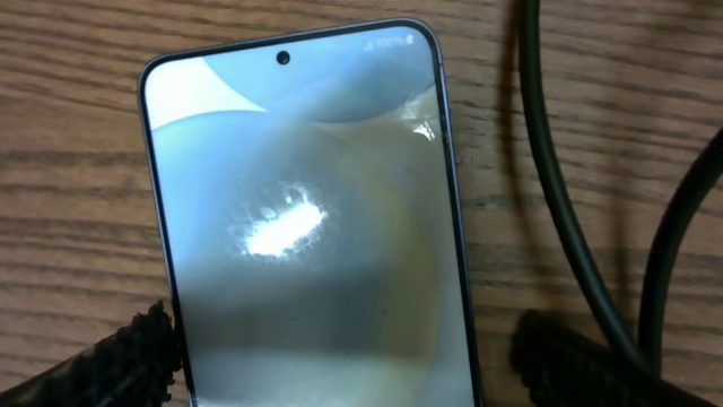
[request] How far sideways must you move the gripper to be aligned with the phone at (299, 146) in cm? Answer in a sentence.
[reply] Taken left-right from the claw, the phone at (299, 146) is located 1.4 cm to the left.
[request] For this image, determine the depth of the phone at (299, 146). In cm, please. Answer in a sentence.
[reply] The depth of the phone at (299, 146) is 9.1 cm.
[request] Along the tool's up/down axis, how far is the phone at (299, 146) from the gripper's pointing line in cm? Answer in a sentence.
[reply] In the end effector frame, the vertical misalignment between the approach axis and the phone at (299, 146) is 4.6 cm up.
